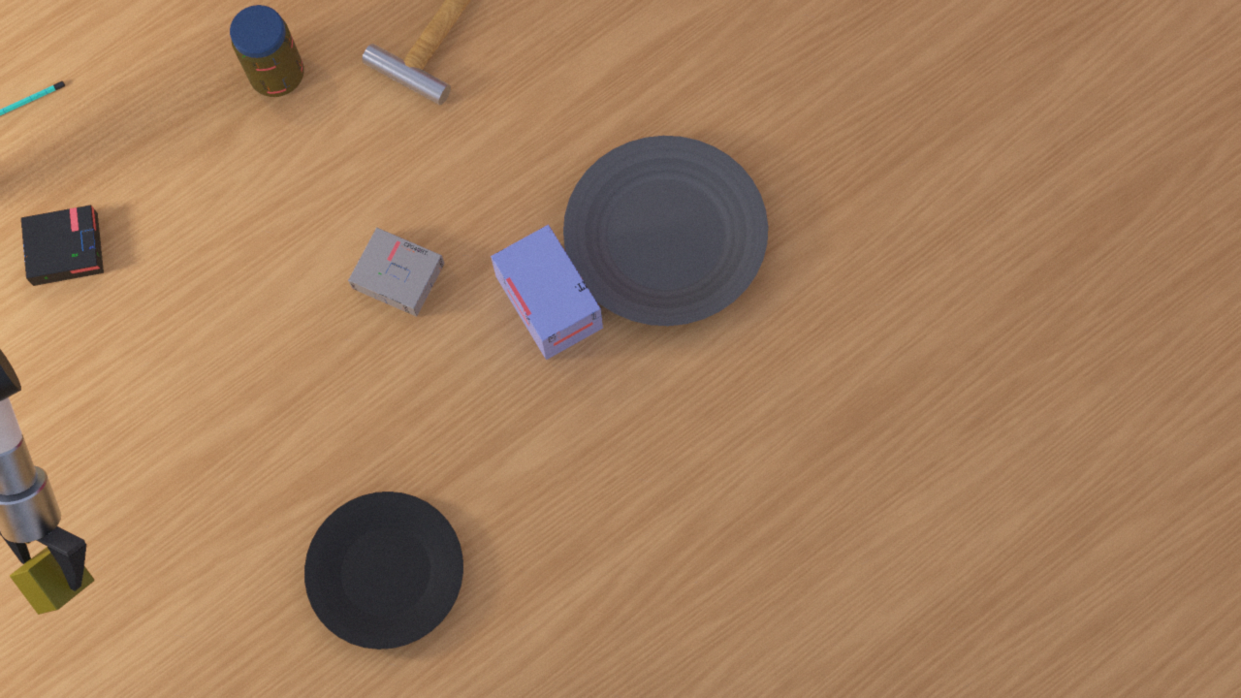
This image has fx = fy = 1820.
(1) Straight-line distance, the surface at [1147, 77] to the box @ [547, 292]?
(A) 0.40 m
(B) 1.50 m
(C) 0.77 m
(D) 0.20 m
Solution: C
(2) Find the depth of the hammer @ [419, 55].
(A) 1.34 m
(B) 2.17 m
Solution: B
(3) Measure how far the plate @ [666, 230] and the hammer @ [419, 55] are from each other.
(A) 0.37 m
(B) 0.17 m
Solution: A
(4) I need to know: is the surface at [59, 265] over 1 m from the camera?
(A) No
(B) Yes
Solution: B
